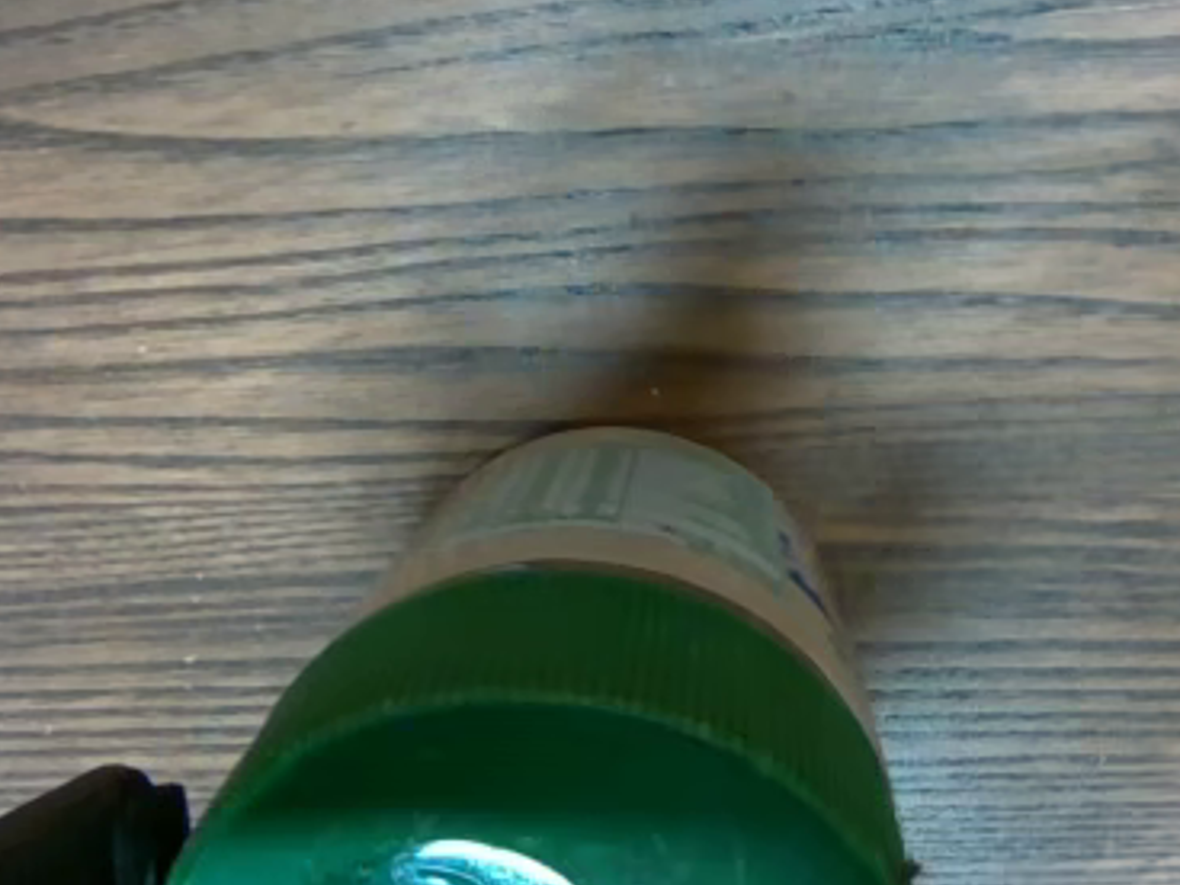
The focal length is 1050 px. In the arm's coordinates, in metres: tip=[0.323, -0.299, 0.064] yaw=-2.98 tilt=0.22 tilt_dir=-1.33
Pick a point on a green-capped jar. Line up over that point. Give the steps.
Green-capped jar: pixel (546, 841)
Where the gripper would land: (662, 832)
Error right in the image ≈ -0.008 m
Error up in the image ≈ 0.012 m
Image right, in the arm's axes = (cos(yaw), sin(yaw)) = (cos(-2.98), sin(-2.98)) = (-0.987, -0.161)
Image up, in the arm's axes = (-sin(yaw), cos(yaw)) = (0.161, -0.987)
Move = error right × image right + error up × image up = -0.008 × (-0.987, -0.161) + 0.012 × (0.161, -0.987) = (0.010, -0.011) m
New position = tip + move = (0.323, -0.299) + (0.010, -0.011) = (0.333, -0.310) m
Distance to move = √(0.010² + (-0.011)²) = 0.015 m
Lined up before the move (within 0.02 m)? 0.015 < 0.02, so yes
